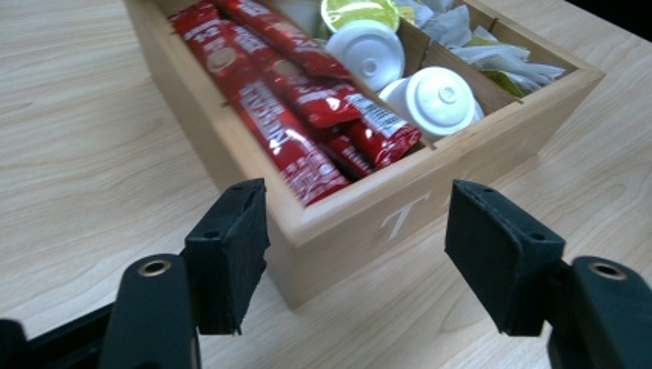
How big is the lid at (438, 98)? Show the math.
Physical size: about 3.4 cm
Edges: (426, 69), (453, 131)
Apparent size = sqrt((453 - 426)^2 + (131 - 69)^2) = 68 px
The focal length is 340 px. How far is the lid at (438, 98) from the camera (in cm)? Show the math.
Depth = focal length * physical size / apparent size = 340 * 3.4 / 68 = 17.0 cm
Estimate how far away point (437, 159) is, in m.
0.151
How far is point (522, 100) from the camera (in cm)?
18.1
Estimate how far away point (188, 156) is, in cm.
23.0
